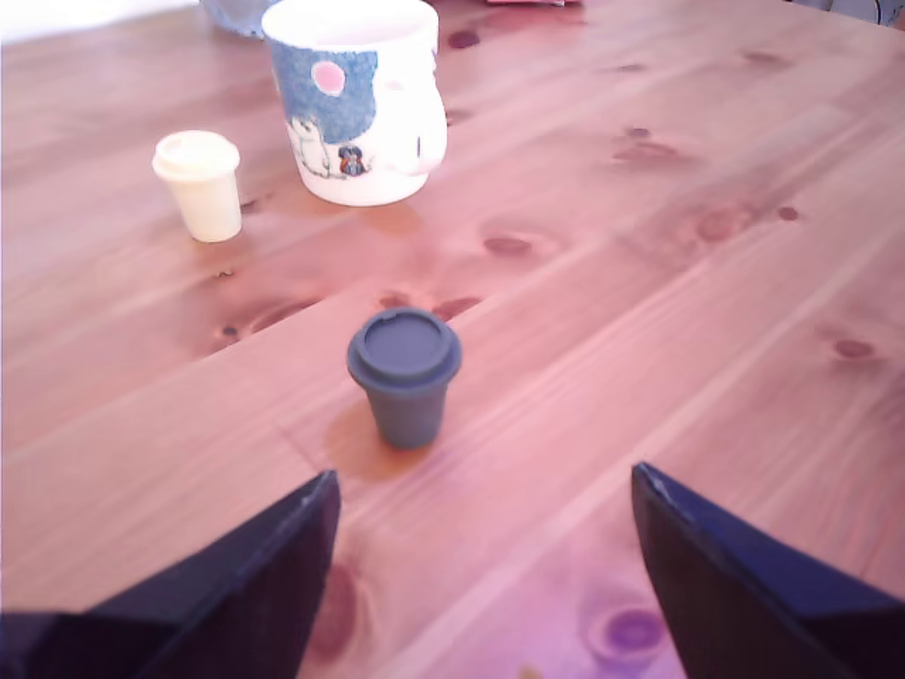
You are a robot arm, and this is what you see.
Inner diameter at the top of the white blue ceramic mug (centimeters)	7.4
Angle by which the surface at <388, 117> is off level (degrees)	87
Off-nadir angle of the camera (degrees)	47
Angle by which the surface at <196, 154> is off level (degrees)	6
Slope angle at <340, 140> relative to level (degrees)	86
